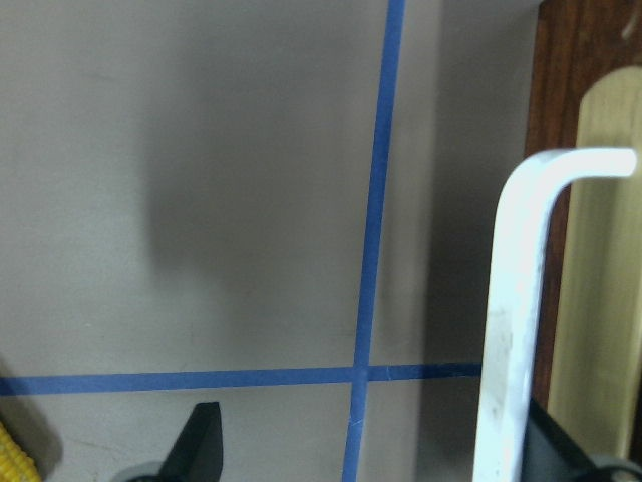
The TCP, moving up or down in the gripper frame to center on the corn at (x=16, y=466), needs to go 54 millimetres down.
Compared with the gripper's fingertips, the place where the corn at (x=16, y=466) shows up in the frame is lower.
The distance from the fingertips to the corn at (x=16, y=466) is 174 millimetres.
